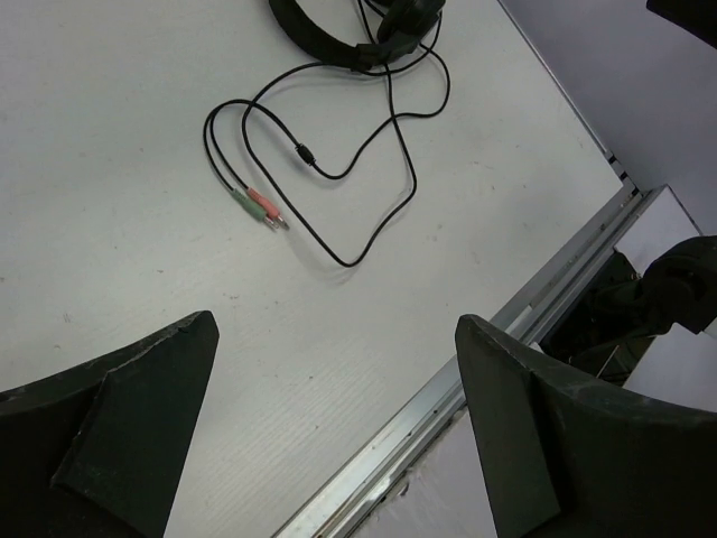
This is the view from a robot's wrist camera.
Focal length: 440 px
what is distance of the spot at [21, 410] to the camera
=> Roughly 7 centimetres.
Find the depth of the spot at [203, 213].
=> The camera is 35 centimetres from the spot at [203, 213].
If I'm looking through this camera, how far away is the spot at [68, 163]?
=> I'd say 32 centimetres.
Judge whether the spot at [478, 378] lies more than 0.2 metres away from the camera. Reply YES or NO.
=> NO
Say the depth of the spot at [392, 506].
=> Depth: 35 centimetres.
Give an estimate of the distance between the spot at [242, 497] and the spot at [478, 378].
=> They're about 25 centimetres apart.
